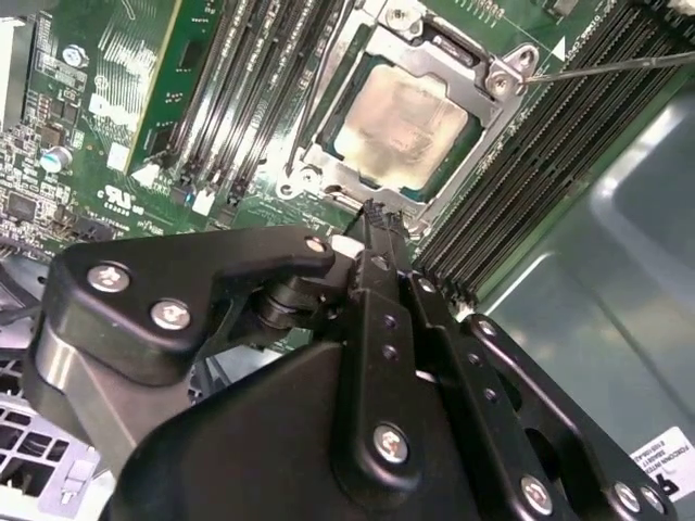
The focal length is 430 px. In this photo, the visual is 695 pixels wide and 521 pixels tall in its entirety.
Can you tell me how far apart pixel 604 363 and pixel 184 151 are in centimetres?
18.1

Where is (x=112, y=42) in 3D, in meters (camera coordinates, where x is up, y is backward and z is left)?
(0.080, -0.157, 0.086)

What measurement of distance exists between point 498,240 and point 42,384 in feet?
0.608

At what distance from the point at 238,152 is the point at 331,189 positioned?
1.65 inches

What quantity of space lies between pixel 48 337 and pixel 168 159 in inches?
4.72

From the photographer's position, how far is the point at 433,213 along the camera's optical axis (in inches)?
7.69

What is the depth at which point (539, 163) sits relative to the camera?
0.185 meters

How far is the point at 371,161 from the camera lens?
0.580ft

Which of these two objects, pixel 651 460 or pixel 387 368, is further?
pixel 651 460

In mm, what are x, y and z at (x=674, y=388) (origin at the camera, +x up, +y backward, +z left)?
(-40, -131, -101)

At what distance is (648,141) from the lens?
7.03 inches

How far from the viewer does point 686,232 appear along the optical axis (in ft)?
0.492

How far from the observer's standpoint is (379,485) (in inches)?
2.24

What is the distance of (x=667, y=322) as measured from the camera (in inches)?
5.55

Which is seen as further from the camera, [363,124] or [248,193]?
[248,193]

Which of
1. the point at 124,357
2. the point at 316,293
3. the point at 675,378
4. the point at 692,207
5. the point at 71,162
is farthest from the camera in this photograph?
the point at 71,162

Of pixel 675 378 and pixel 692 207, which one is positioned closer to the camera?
pixel 675 378

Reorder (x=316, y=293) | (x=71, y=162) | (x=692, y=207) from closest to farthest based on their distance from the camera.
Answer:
(x=316, y=293) → (x=692, y=207) → (x=71, y=162)

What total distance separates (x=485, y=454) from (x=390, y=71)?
0.134 m

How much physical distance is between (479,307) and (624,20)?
0.452 feet

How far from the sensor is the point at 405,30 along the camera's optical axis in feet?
0.501

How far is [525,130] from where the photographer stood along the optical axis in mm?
177

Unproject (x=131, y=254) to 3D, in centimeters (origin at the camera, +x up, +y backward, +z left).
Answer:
(0.1, -7.7, 3.8)
